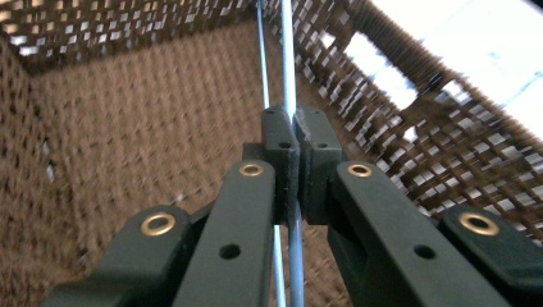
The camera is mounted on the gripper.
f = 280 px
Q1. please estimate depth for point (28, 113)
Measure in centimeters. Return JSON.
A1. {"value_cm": 20.5}

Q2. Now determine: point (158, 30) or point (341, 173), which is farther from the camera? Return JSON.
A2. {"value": "point (158, 30)"}

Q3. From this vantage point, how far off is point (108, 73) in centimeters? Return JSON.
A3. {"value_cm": 26.2}

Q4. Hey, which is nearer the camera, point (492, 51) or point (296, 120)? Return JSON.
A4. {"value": "point (296, 120)"}

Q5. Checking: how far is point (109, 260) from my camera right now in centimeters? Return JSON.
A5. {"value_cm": 5.4}

